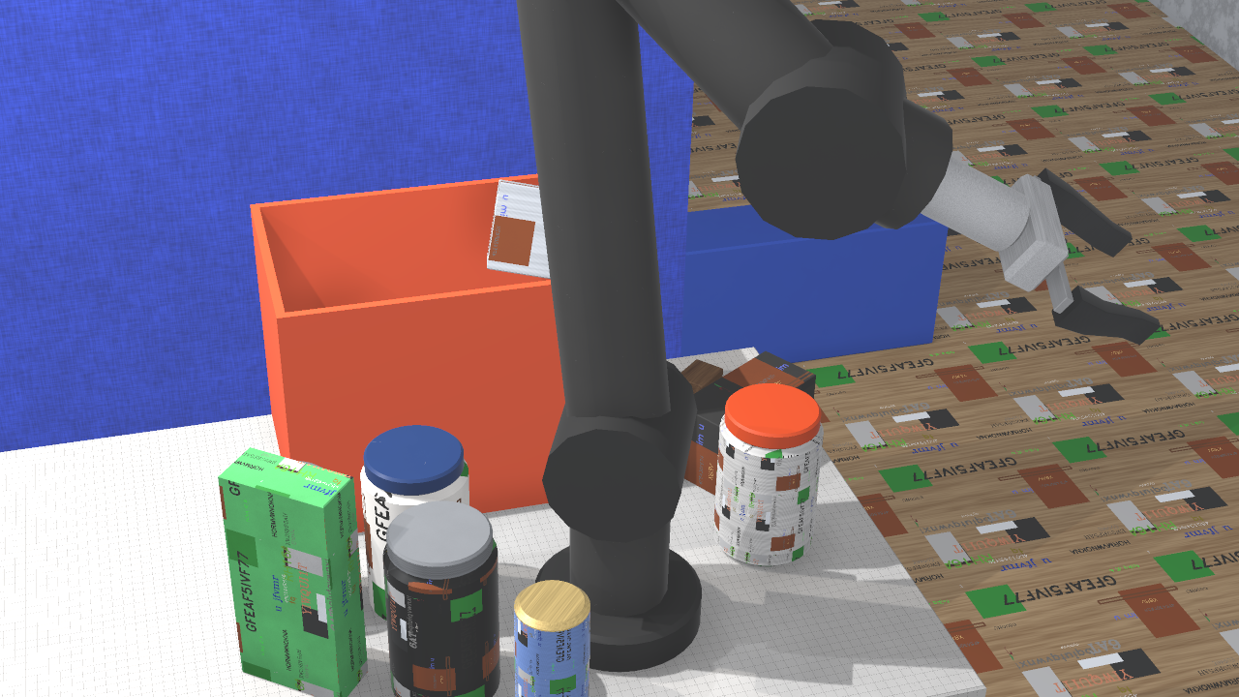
Input: How far back from the lens is the jar at 442,602? (Unit: m)
Output: Seen from the camera, the jar at 442,602 lies at a depth of 1.21 metres.
Input: What's the depth of the box at 518,231 in this frame? (Unit: m)
Output: The distance between the lens and the box at 518,231 is 1.42 metres.
Input: Which is the closer of the two, the spot at 471,462 or the spot at 824,393?
Output: In this photo, of the spot at 471,462 and the spot at 824,393, the one closer to the camera is the spot at 471,462.
Input: Is the spot at 521,415 further away from the camera than the spot at 993,123?
Output: no
Input: distance from the box at 518,231 to the spot at 824,393? (Unit: m)
Output: Straight-line distance, the box at 518,231 to the spot at 824,393: 1.89 metres.
Input: Give me the depth of the spot at 519,626. (Unit: m)
Output: From the lens, the spot at 519,626 is about 1.17 metres away.
Input: Report the depth value at the spot at 407,461. (Unit: m)
Output: The distance between the lens and the spot at 407,461 is 1.30 metres.
